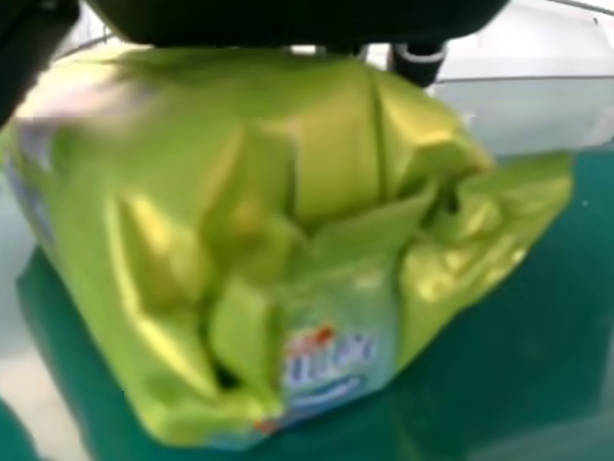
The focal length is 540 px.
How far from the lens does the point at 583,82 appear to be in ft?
1.609

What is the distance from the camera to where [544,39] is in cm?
49.2

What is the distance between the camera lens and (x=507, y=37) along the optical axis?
485 mm

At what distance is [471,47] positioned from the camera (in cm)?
47.3
